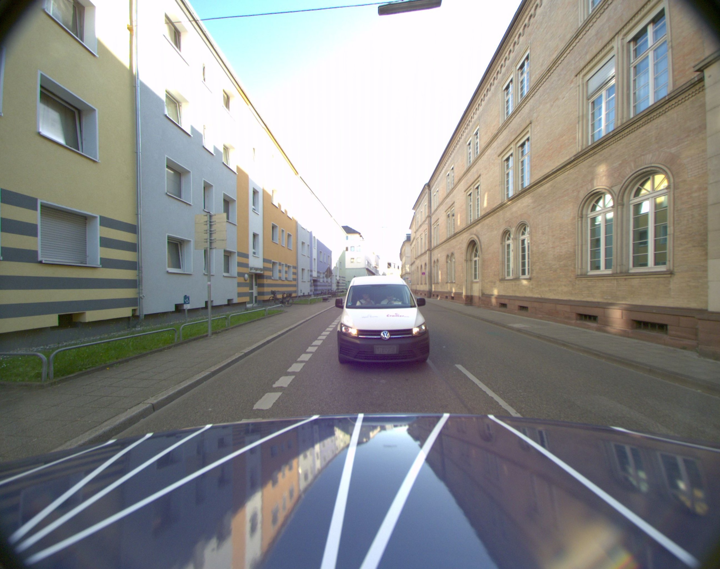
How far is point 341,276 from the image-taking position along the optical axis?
4797 centimetres

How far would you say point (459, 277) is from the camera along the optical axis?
2106 centimetres

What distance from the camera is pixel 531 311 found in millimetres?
11197

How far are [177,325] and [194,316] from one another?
1057 millimetres

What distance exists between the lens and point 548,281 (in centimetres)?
1024

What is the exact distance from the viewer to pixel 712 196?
4.95 metres

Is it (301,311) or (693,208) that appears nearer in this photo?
(693,208)

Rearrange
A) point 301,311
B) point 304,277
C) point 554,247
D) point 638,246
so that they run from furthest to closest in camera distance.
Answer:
point 304,277, point 301,311, point 554,247, point 638,246

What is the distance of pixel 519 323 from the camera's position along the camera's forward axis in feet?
34.5

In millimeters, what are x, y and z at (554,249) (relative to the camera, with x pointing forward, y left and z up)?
(9925, -7557, 1467)

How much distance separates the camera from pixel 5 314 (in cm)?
492

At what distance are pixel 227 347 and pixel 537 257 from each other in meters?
12.2

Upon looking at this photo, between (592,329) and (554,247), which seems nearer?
(592,329)

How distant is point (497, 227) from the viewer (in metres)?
14.5

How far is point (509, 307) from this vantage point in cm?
1313

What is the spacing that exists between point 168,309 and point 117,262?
2355 mm

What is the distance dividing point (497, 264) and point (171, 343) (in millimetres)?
15180

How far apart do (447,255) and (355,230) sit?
147 feet

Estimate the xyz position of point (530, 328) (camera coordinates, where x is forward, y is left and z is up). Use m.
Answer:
(9.44, -6.31, -1.52)

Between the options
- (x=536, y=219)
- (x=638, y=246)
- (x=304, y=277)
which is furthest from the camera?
(x=304, y=277)

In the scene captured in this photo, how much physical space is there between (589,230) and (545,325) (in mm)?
3690

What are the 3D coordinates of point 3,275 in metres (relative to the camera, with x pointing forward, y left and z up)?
(4.93, 6.97, 0.23)

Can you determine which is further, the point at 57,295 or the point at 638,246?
the point at 638,246
